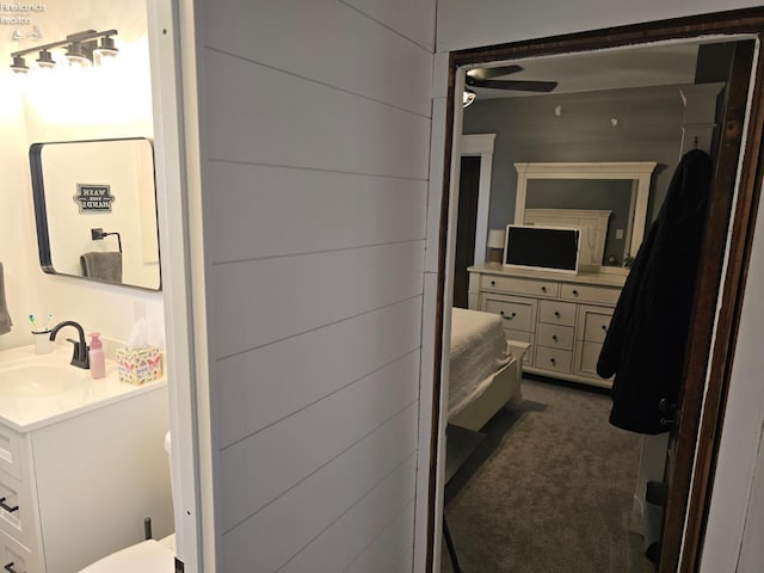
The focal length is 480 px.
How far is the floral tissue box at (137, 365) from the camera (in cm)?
189.6
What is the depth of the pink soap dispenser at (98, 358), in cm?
195.4
